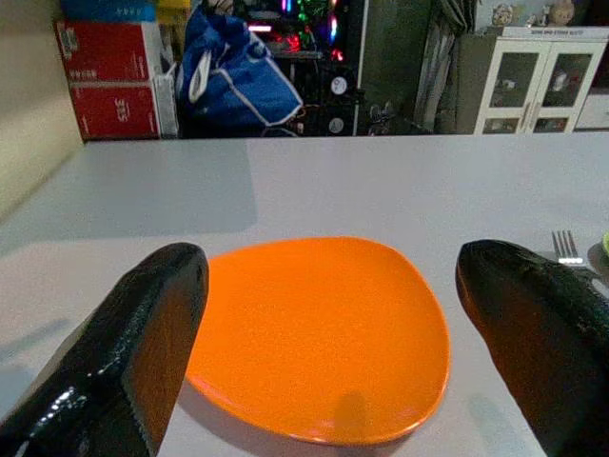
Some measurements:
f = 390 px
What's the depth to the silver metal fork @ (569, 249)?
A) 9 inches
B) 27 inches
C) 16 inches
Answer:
C
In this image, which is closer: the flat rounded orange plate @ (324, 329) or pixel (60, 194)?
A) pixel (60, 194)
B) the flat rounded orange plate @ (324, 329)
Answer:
B
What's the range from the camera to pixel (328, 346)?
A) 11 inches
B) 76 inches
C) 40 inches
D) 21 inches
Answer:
A
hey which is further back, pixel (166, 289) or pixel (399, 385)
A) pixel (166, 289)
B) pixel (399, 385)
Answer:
B
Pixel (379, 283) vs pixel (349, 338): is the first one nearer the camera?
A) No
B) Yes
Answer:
A
